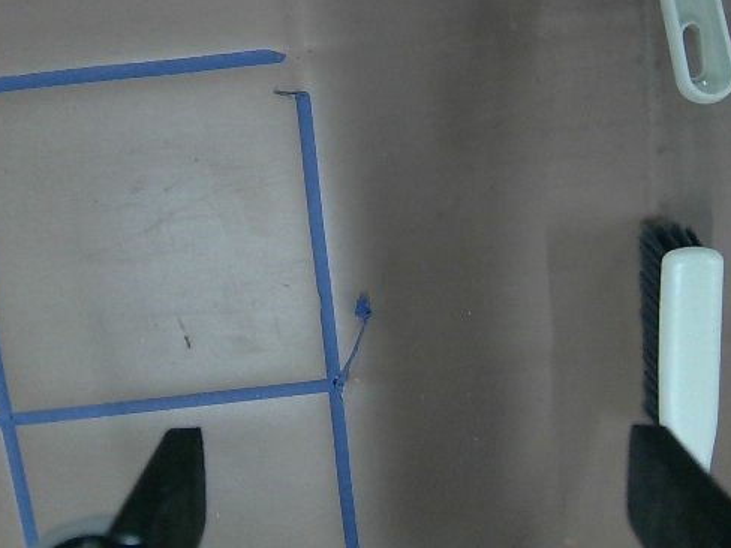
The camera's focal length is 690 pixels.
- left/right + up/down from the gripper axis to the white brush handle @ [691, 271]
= 189 mm right, 24 mm down
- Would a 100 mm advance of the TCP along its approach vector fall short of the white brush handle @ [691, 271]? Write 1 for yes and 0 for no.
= 1
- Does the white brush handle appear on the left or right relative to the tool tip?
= right
